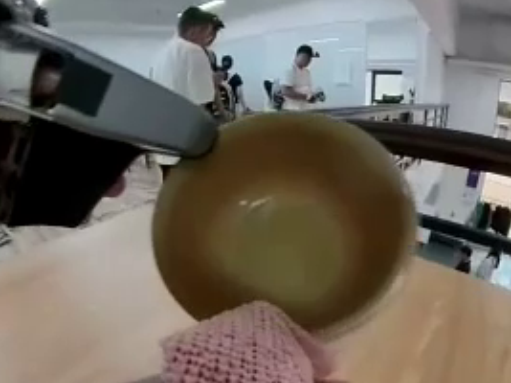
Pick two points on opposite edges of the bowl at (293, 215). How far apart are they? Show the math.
True span ≈ 12.8 cm
Edge pixels: (157, 205), (413, 234)
Span in pixels = √((413 − 157)² + (234 − 205)²) = 258 px
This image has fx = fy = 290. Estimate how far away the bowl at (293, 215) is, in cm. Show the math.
Depth = focal length × true span / span in pixels = 290 × 12.8 / 258 = 14.4 cm
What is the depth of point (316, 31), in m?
4.751
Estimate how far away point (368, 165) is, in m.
0.136
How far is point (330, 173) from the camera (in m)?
0.147
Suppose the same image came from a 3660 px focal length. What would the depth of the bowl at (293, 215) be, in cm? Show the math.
Depth = focal length × true span / span in pixels = 3660 × 12.8 / 258 = 181.6 cm
